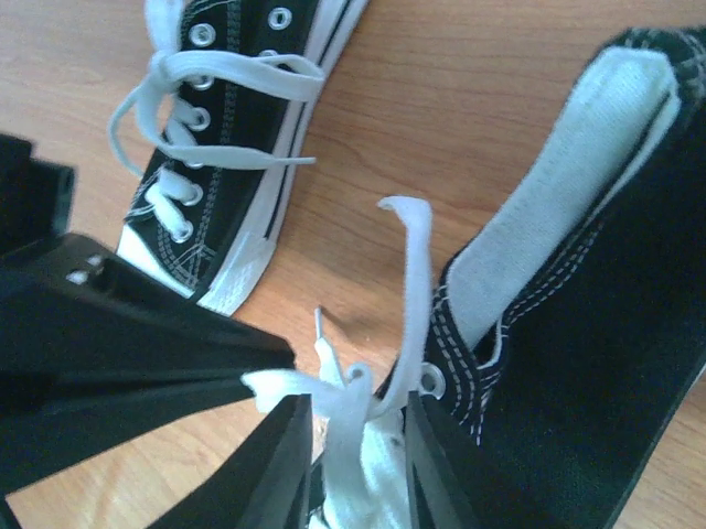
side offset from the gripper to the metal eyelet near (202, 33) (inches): 3 left
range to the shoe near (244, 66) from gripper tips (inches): 5
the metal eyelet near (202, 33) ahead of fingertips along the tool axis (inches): 5
